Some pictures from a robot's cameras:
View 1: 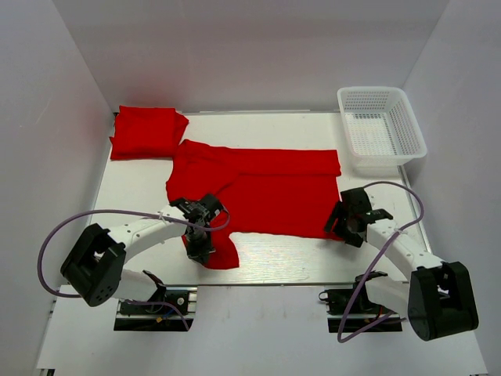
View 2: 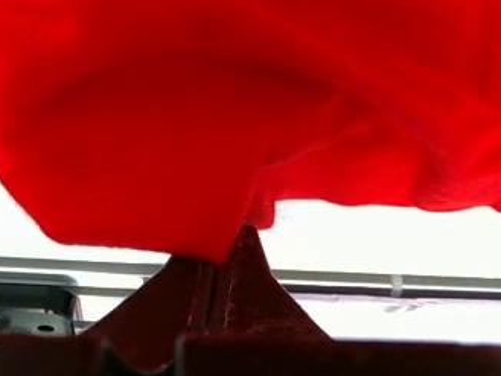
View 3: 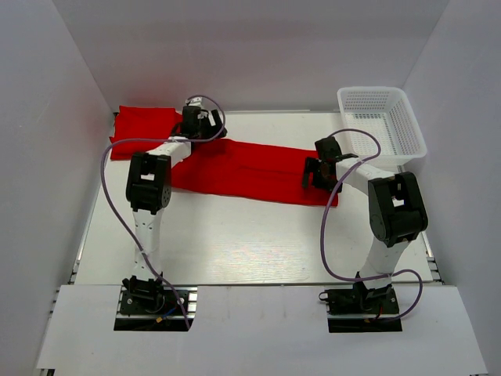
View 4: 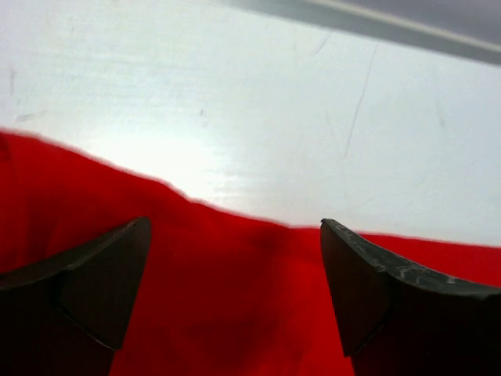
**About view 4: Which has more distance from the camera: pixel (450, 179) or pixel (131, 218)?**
pixel (450, 179)

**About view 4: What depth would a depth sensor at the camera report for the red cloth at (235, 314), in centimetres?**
17.1

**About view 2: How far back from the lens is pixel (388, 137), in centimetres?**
14.2

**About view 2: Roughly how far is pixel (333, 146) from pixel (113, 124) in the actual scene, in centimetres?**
5.2

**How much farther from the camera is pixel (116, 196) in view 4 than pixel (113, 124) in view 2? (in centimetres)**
2.6

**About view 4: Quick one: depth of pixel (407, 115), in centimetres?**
26.0

